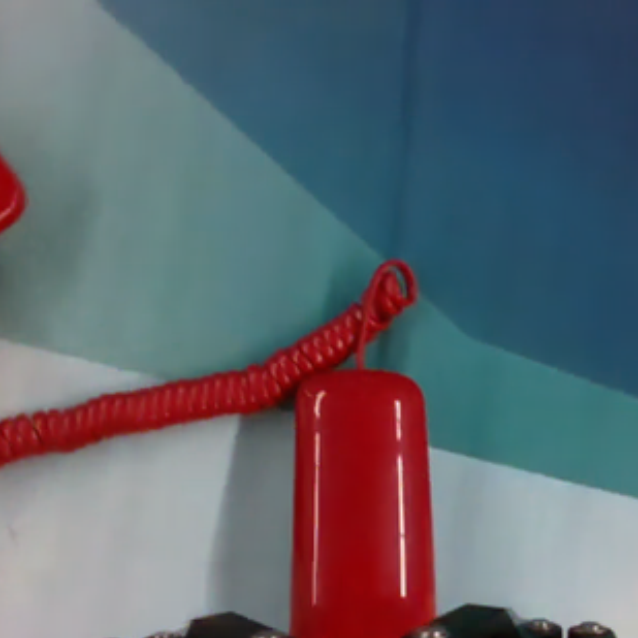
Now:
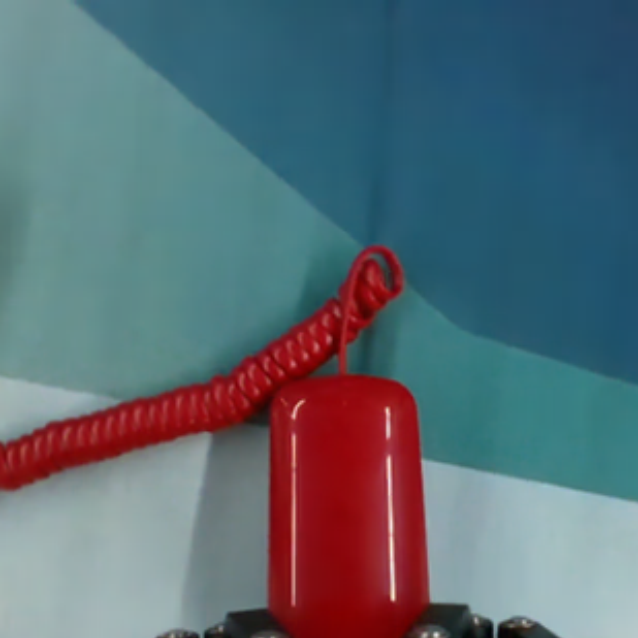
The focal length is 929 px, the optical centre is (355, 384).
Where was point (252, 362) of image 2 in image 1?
[284, 354]
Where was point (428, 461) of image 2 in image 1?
[434, 449]
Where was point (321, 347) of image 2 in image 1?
[343, 345]
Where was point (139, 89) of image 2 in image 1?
[196, 111]
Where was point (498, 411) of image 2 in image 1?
[497, 407]
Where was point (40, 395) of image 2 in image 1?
[95, 371]
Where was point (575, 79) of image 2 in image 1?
[574, 123]
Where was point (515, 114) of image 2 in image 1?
[521, 150]
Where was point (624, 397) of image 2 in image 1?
[607, 400]
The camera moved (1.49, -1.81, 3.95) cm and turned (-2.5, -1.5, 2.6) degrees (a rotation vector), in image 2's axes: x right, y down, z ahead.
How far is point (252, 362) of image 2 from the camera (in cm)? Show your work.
Same point in image 1: (284, 354)
Lens distortion: small
With the camera's turn undone = (284, 354) rotated by (2.5, 1.5, -2.6) degrees = (306, 316)
Parallax in x = 306 - 252 = 54 px
Pixels from centre = 306 - 355 = -49 px
Depth = (focal length * move right - pixels from centre * move ahead) / parallax = (929 * 1.49 - (-49) * 3.95) / 54 = (1384.21 - (-193.55)) / 54 = 1577.76 / 54 = 29.2 cm
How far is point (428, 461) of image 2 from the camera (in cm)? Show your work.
Same point in image 1: (434, 449)
Lens distortion: small
With the camera's turn undone = (434, 449) rotated by (2.5, 1.5, -2.6) degrees = (460, 404)
Parallax in y = 404 - 461 = -57 px
Pixels from centre = 404 - 384 = 20 px
Depth = (focal length * move down - pixels from centre * move ahead) / parallax = (929 * (-1.81) - 20 * 3.95) / (-57) = (-1681.49 - 79) / (-57) = -1760.49 / (-57) = 30.9 cm
